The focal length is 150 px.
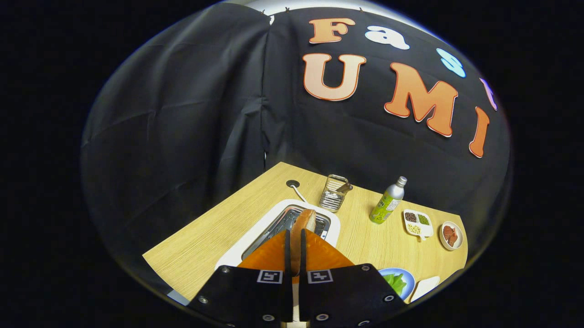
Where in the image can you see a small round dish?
(451, 235)

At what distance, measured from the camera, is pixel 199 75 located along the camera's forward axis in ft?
1.271

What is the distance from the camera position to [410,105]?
1.415 ft

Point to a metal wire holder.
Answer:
(334, 193)

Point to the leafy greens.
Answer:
[396, 283]

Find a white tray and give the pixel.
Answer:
[425, 288]

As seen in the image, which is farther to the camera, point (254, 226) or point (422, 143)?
point (422, 143)

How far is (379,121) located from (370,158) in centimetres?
20.3

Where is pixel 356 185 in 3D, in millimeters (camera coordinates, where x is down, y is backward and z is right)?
(91, -741, 320)

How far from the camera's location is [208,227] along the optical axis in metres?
0.334

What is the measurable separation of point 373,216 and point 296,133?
64.4 cm

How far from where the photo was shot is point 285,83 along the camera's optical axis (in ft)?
2.400

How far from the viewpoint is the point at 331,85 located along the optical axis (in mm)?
596

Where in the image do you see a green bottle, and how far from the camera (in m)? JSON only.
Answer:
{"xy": [388, 201], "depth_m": 0.374}

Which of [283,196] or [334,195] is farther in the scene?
[283,196]

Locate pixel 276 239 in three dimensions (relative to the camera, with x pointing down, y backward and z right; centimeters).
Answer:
(7.0, -11.7, -1.7)

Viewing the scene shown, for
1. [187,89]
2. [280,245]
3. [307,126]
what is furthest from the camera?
[307,126]

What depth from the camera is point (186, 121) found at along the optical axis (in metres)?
0.452

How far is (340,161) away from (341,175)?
9.3cm

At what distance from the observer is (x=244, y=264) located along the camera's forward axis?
0.075 m

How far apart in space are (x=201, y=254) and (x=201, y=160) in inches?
19.64

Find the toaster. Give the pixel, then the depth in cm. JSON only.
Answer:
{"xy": [255, 241], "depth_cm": 17.4}

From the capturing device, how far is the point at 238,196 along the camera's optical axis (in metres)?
0.478
